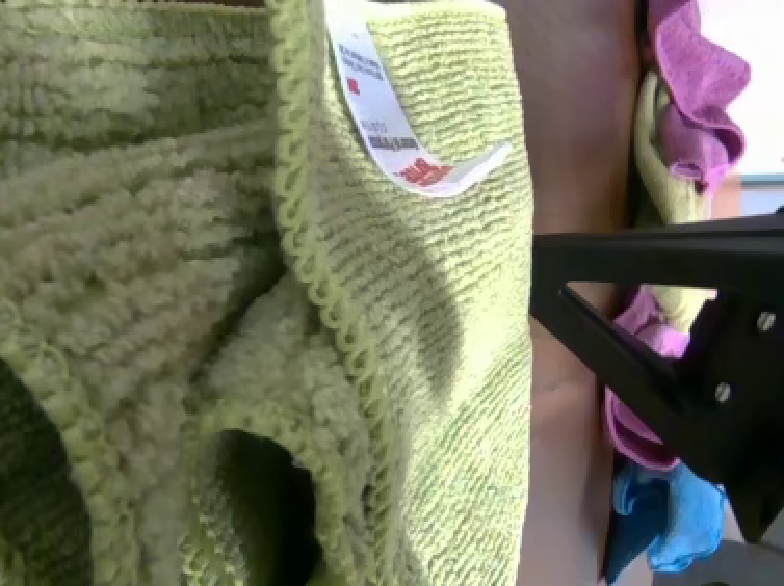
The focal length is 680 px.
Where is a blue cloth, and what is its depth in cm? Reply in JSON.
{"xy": [670, 505], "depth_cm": 50.0}
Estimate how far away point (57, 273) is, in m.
0.057
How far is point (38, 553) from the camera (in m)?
0.067
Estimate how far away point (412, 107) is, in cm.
11.4
